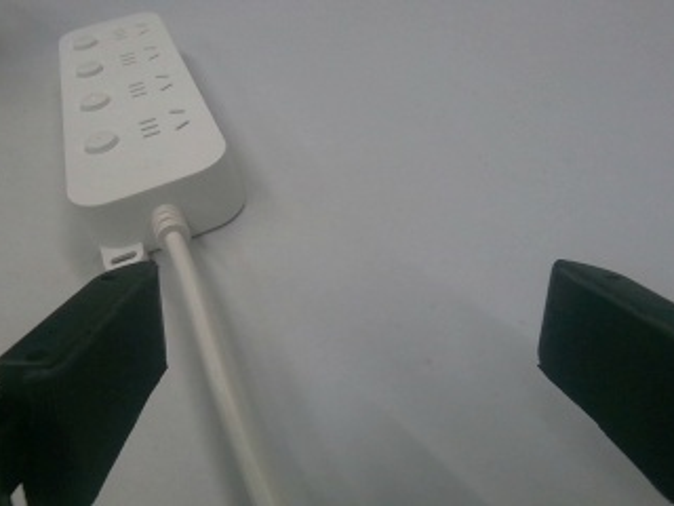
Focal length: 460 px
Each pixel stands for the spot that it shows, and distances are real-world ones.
Distance (the spot at pixel (321, 51), the spot at pixel (209, 460)) - 27.2 centimetres
the spot at pixel (367, 89) camera range - 27.6 centimetres
depth to the spot at pixel (321, 51) - 31.6 centimetres
3D distance between the spot at pixel (163, 414) and the spot at pixel (186, 412) - 0.8 centimetres
the spot at pixel (331, 458) range from camera - 13.4 centimetres
lens-to-spot at pixel (209, 460) distance - 13.4 centimetres
